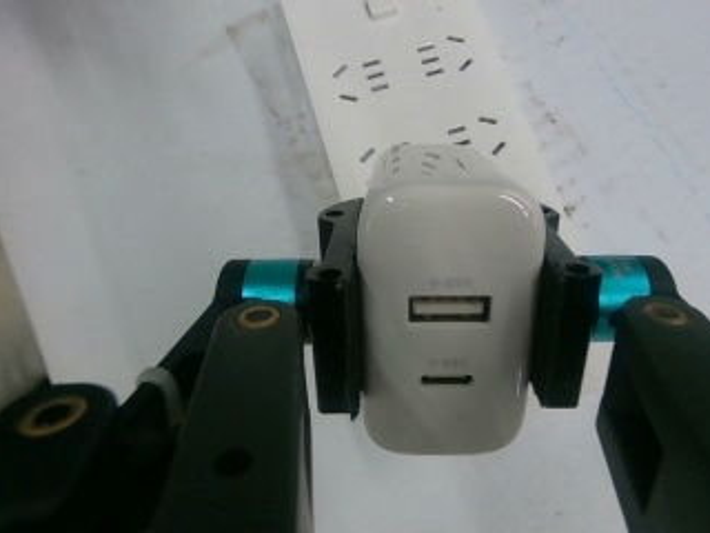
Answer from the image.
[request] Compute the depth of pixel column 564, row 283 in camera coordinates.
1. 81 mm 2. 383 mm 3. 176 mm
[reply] 1
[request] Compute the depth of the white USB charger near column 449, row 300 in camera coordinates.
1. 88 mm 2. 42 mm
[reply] 1
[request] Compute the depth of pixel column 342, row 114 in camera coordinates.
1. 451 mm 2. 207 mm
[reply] 2
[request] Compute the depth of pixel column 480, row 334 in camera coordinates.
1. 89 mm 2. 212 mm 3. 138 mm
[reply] 1
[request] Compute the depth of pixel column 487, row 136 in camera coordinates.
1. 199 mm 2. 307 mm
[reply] 1
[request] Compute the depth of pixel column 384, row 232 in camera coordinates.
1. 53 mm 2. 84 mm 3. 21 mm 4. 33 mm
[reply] 2
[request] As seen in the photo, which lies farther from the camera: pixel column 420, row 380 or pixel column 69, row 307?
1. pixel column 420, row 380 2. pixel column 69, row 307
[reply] 2
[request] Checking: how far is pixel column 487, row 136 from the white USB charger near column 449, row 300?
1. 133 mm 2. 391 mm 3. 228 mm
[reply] 1
